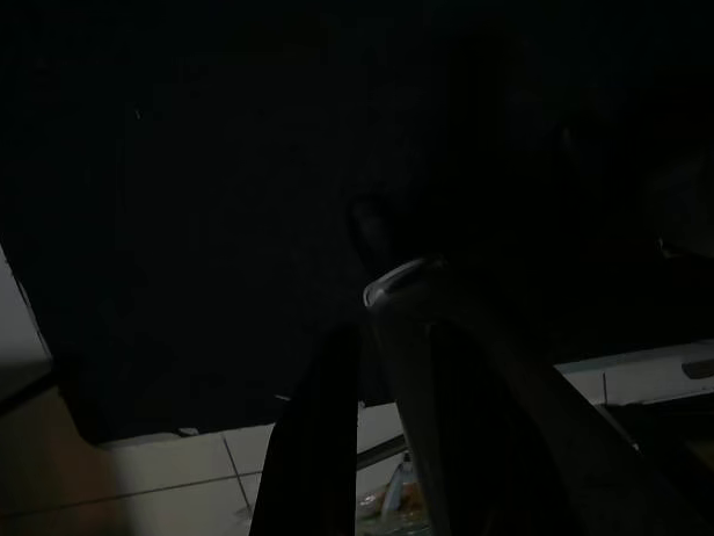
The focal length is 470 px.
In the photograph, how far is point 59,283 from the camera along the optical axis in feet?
2.14

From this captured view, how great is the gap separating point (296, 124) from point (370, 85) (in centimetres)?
10.1

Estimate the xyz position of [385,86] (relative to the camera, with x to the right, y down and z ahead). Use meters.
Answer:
(0.034, -0.217, 0.564)

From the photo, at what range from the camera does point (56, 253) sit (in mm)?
636

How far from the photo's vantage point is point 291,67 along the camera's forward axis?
560 millimetres

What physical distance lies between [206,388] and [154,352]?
92 millimetres

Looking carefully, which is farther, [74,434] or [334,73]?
[74,434]

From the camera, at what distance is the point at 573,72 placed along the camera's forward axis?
0.54 meters

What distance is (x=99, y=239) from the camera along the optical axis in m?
0.63

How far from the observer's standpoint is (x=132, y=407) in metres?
0.72

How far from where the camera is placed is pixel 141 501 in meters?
0.80

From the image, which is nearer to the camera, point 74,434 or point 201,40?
point 201,40

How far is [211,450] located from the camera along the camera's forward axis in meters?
0.77

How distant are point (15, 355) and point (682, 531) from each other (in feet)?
2.73

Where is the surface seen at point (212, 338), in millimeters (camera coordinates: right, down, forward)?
(-205, 100, 674)

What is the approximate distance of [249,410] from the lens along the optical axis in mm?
709

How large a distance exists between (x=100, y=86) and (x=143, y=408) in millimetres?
456

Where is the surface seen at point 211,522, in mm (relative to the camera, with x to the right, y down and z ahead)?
(-248, 433, 802)

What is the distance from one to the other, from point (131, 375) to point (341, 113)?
19.16 inches

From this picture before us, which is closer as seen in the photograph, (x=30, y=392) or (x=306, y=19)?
(x=306, y=19)

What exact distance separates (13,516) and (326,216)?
0.76 m
